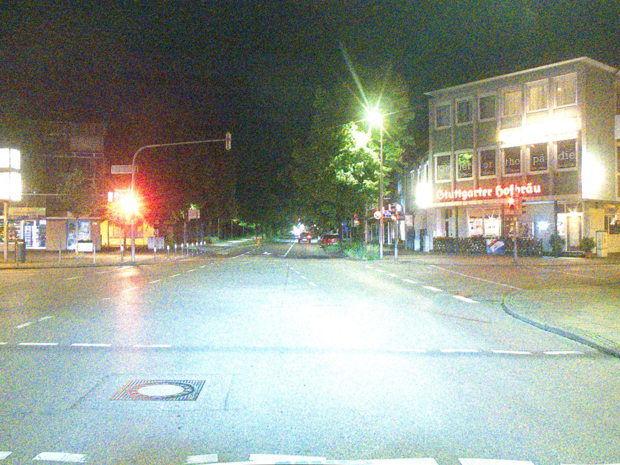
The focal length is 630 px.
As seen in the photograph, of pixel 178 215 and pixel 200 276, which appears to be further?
pixel 178 215

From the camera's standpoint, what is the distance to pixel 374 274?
968 inches

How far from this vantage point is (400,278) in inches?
875

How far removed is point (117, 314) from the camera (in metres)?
11.4

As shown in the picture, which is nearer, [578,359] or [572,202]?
[578,359]

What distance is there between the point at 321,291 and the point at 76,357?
975 cm

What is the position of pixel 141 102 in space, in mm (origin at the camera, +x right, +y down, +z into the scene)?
(-16361, -11986, 60194)

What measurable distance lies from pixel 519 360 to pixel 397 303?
20.0 ft

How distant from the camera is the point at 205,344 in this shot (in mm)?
8427

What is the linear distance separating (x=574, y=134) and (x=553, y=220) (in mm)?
5426

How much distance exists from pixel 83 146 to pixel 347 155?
24712 mm

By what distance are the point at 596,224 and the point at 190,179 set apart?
118ft

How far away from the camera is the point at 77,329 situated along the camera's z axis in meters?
9.68

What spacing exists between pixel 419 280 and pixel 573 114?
18467 mm

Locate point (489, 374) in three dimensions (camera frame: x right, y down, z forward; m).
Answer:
(1.98, 1.50, 7.00)

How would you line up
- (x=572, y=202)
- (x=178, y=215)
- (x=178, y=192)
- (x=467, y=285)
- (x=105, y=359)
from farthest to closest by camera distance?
(x=178, y=215) > (x=178, y=192) > (x=572, y=202) > (x=467, y=285) > (x=105, y=359)

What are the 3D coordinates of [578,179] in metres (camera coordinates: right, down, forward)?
(14.38, -2.72, 33.94)

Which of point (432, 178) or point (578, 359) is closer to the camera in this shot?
point (578, 359)

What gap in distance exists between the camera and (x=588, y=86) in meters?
34.0

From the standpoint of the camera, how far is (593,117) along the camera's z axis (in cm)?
3435

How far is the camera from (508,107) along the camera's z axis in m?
37.6

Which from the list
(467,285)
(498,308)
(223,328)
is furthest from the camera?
(467,285)

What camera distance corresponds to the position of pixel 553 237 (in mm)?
37311
